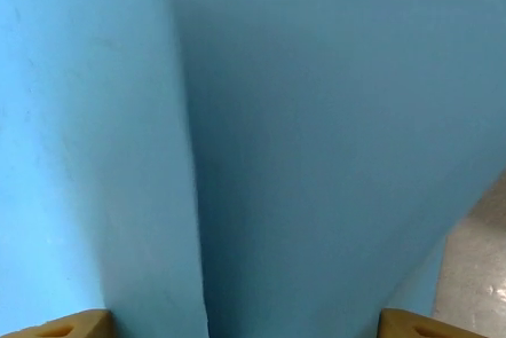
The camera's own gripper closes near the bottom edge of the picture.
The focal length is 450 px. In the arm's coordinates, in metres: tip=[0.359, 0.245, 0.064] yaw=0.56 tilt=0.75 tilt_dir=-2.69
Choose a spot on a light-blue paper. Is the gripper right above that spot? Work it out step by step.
Light-blue paper: pixel (229, 167)
Spot straight below the gripper: (244, 330)
Offset right in the picture: about 0.003 m
Offset up in the picture: about 0.039 m
Picture right, in the arm's axes = (cos(yaw), sin(yaw)) = (cos(0.56), sin(0.56)) = (0.847, 0.531)
Picture up, in the arm's axes = (-sin(yaw), cos(yaw)) = (-0.531, 0.847)
Move = offset right * picture right + offset up * picture up = 0.003 * (0.847, 0.531) + 0.039 * (-0.531, 0.847) = (-0.018, 0.035) m
Target = tip + move = (0.359, 0.245) + (-0.018, 0.035) = (0.341, 0.280) m
Length of the move = sqrt((-0.018)^2 + 0.035^2) = 0.039 m
Lined up (within 0.02 m)? 0.039 >= 0.02, so no
